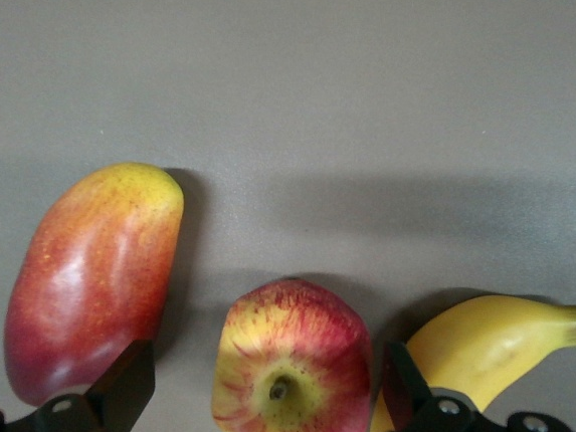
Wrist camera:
The alignment correction needed for the banana in the gripper frame is 9 centimetres right and 1 centimetre up.
The gap from the gripper tips to the apple at pixel (291, 392) is around 2 centimetres.
From the viewpoint of this photo, the banana is 17 centimetres away.
